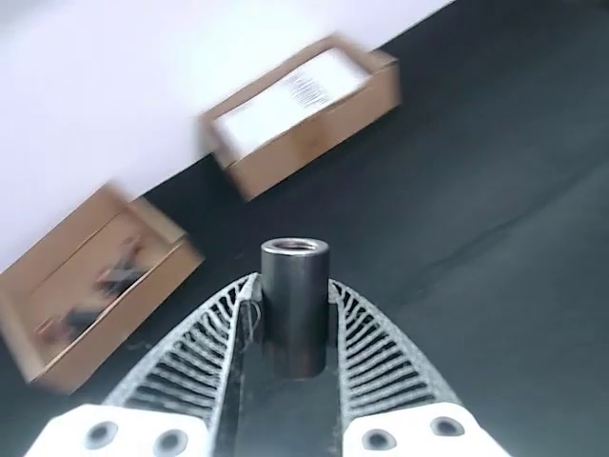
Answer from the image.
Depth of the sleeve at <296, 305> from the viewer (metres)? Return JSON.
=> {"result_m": 0.120}
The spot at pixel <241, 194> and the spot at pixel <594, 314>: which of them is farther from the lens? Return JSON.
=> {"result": "spot at pixel <241, 194>"}
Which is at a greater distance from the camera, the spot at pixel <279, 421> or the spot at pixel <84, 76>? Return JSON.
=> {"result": "spot at pixel <84, 76>"}
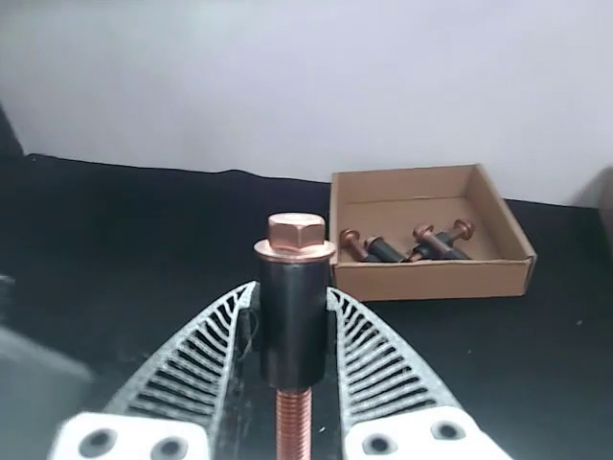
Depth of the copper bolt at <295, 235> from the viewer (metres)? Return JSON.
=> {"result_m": 0.114}
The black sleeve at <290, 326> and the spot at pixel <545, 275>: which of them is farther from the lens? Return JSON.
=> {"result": "spot at pixel <545, 275>"}
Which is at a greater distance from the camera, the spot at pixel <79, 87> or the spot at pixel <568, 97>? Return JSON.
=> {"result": "spot at pixel <79, 87>"}
